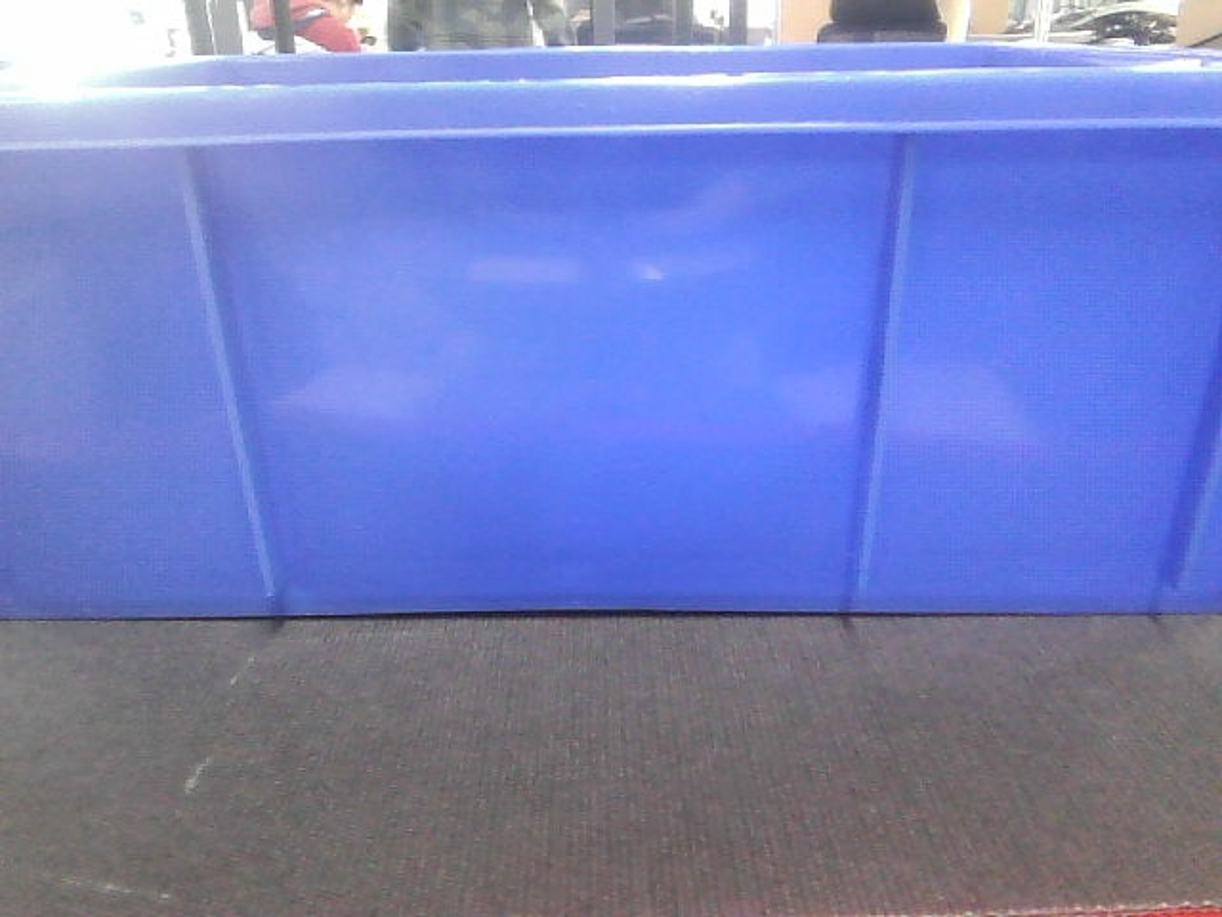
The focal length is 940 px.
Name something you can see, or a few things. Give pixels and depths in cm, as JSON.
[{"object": "blue plastic bin", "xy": [757, 329], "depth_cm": 27.4}, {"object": "dark conveyor belt", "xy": [310, 761], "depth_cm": 26.3}]
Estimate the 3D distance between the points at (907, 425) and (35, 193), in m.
0.264
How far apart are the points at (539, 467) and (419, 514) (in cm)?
4.3
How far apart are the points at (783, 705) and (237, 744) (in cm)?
15.9
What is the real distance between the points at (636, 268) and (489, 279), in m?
0.042
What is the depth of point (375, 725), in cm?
27.7
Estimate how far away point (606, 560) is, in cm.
31.0
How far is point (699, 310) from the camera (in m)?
0.271
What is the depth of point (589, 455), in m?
0.292
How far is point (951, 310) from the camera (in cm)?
27.5
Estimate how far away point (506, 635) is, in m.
0.317
